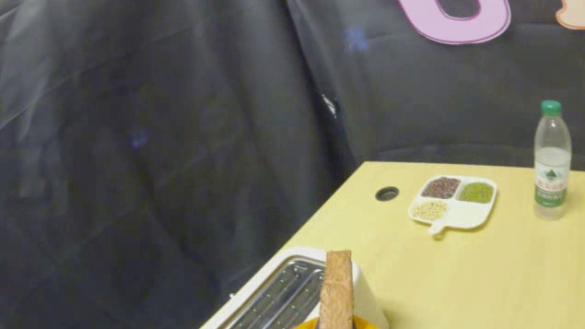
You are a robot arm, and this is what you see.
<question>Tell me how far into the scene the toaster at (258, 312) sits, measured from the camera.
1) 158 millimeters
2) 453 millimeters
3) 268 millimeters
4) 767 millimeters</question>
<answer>3) 268 millimeters</answer>
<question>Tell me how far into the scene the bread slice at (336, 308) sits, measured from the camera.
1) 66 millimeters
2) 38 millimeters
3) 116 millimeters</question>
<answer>3) 116 millimeters</answer>
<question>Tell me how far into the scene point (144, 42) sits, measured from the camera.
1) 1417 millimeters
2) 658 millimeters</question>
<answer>2) 658 millimeters</answer>
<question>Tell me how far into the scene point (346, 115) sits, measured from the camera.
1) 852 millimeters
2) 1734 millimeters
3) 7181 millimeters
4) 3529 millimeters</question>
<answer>1) 852 millimeters</answer>
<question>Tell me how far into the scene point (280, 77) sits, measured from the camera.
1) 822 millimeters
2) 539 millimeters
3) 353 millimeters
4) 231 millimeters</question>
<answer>1) 822 millimeters</answer>
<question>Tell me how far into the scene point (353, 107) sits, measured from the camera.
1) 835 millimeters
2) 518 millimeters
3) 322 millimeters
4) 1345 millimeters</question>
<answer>1) 835 millimeters</answer>
